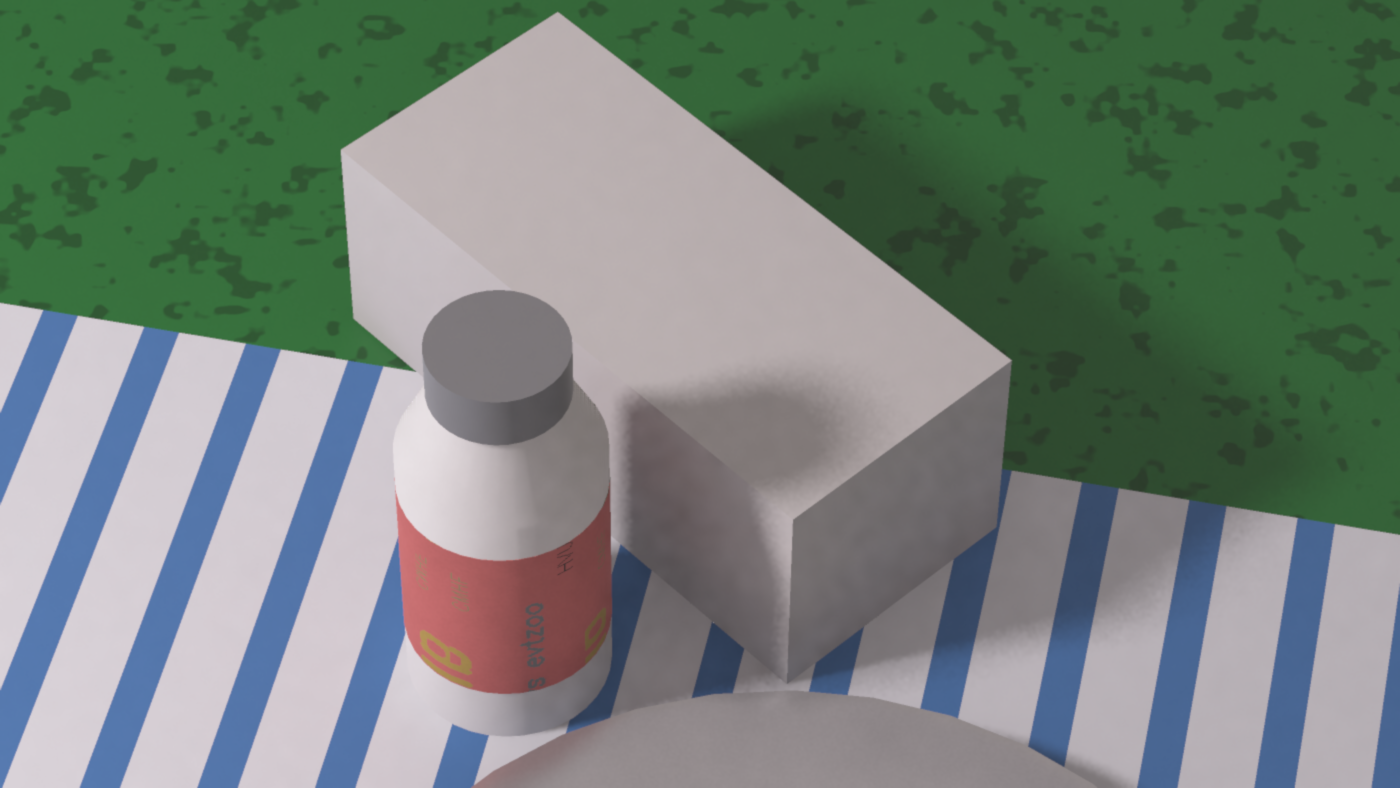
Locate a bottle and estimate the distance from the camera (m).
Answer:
(504, 521), 0.893 m

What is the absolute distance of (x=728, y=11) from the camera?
1.09m

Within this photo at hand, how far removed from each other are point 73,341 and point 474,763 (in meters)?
0.15

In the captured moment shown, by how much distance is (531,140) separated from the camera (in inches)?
38.77

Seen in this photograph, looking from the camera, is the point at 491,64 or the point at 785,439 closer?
the point at 785,439

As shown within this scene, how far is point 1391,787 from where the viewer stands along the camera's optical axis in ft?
3.08

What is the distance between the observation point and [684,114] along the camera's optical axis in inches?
38.99

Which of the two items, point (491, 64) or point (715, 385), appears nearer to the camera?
point (715, 385)

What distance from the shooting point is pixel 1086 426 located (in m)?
1.00

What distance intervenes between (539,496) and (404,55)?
219 millimetres

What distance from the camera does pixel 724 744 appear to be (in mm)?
930

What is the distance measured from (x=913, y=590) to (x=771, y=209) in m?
0.09

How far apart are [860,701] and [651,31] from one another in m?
0.22

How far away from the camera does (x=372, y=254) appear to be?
99.9 centimetres

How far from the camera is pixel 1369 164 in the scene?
3.477 feet

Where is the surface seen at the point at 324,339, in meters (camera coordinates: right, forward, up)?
(-0.086, 1.021, 0.012)

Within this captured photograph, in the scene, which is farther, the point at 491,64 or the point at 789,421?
the point at 491,64

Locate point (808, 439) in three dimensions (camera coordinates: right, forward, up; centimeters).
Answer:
(2.3, 92.8, -0.9)
